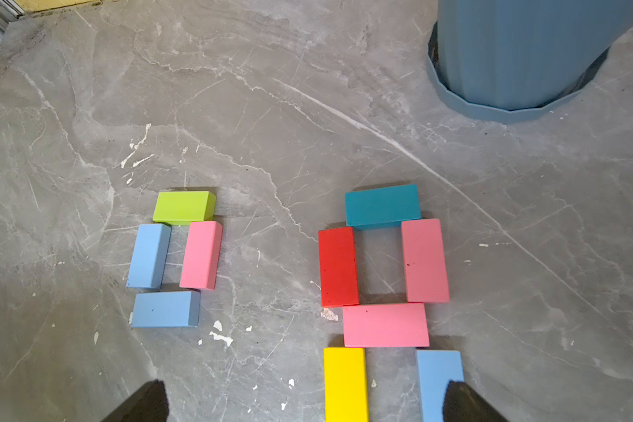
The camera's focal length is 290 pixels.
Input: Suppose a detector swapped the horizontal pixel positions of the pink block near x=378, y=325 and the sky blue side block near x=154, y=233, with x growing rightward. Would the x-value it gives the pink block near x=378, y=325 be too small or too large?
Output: too small
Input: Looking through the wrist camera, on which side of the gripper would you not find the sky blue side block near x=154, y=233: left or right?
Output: right
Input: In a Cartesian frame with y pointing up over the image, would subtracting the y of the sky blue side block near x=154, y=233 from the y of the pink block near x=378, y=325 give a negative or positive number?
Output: negative
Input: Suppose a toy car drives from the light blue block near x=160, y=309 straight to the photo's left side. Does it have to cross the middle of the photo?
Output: no
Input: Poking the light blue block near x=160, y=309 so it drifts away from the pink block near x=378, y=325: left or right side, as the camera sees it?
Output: right
